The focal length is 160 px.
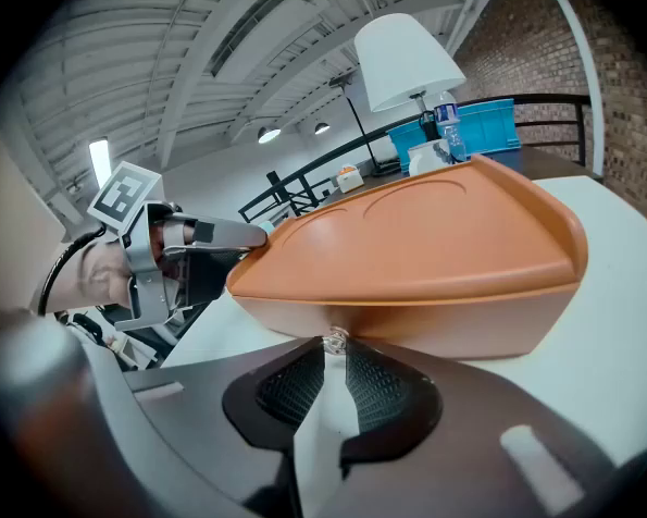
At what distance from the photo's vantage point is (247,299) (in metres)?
0.145

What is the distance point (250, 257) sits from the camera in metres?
0.179

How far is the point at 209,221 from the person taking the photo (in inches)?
5.60

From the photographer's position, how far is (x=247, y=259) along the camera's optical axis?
0.177 meters

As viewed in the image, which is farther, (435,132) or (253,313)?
(435,132)

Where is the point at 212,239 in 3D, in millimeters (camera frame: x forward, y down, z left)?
(143, -18, 107)

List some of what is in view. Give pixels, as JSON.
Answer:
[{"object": "box", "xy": [418, 245]}, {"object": "small metal clasp", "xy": [333, 340]}]

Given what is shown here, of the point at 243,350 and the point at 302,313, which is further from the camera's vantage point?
the point at 243,350

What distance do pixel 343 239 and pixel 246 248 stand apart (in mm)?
108

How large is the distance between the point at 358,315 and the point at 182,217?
173 millimetres

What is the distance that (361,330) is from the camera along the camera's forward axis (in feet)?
0.357

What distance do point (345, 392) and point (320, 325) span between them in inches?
2.10

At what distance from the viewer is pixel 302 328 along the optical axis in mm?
137

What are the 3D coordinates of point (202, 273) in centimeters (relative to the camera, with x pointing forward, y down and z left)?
(15.6, 1.5, 13.0)

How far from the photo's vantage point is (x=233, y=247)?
157 mm

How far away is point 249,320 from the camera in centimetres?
22.0
